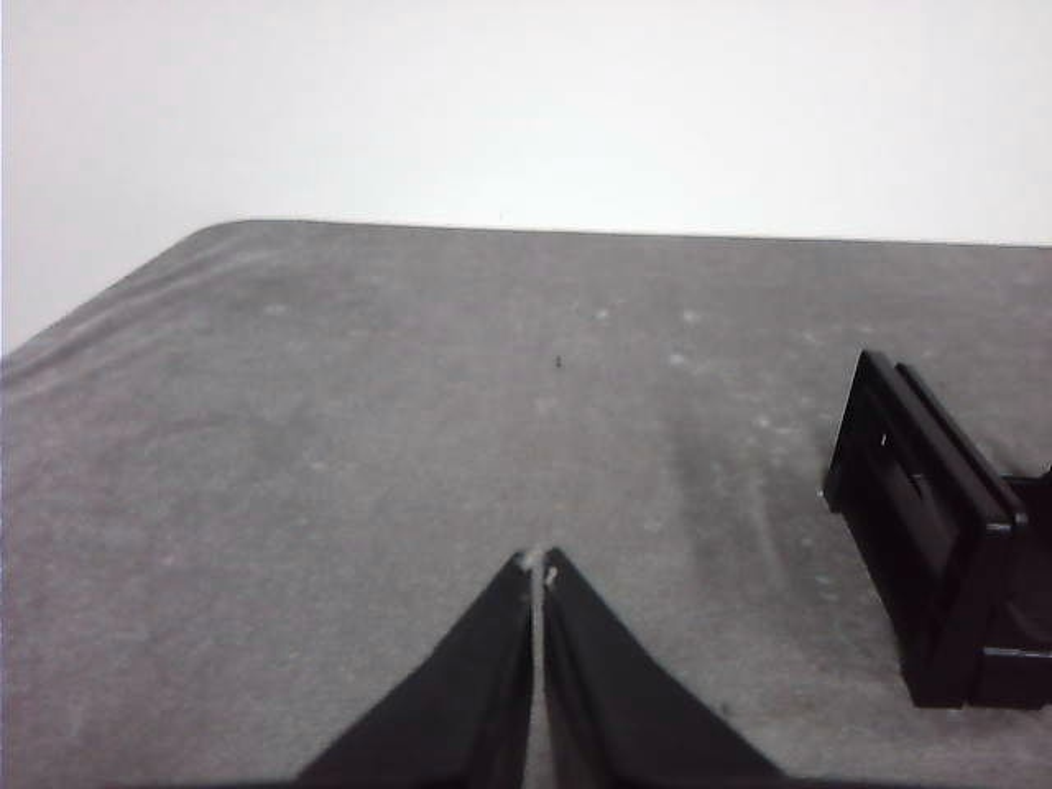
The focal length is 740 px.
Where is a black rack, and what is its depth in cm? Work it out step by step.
Pixel: (937, 543)
Edge pixels: (936, 401), (936, 707)
Size in the image = 707 - 401 = 306 px
Real size ≈ 10.8 cm
Depth = focal length · real size / size in the image = 740 · 10.8 / 306 = 26.1 cm
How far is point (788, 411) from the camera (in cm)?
43.2
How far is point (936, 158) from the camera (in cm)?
67.4
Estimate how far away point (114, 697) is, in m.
0.257
